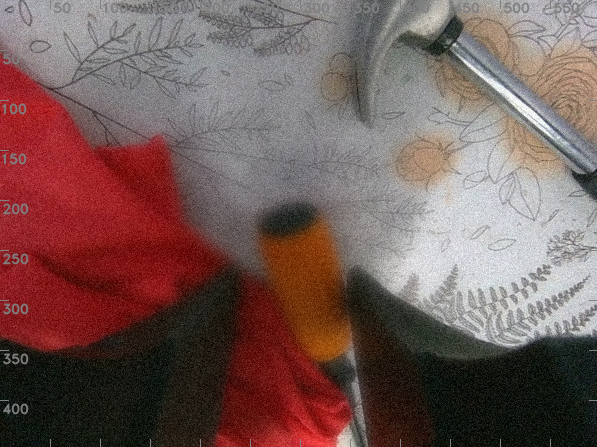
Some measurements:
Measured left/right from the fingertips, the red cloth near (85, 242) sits six centimetres left.
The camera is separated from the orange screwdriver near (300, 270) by twelve centimetres.
